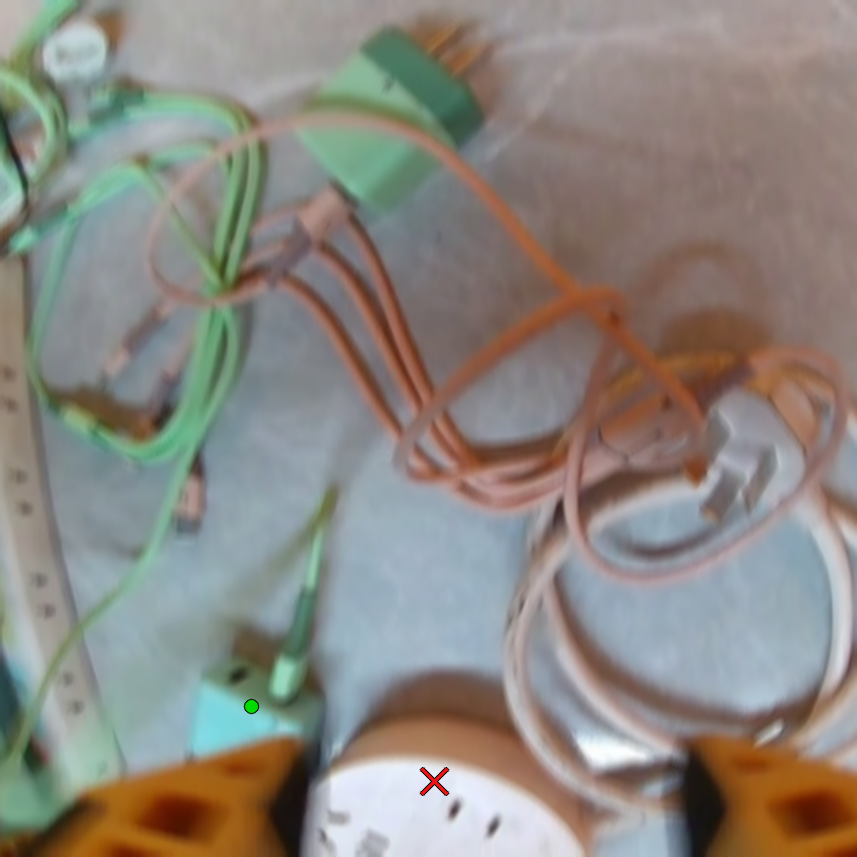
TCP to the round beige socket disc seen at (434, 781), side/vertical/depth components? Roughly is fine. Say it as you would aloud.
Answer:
Two centimetres to the left; nine centimetres down; four centimetres forward.
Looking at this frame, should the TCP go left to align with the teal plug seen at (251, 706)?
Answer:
Yes.
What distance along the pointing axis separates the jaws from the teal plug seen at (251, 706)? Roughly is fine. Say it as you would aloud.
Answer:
Six centimetres.
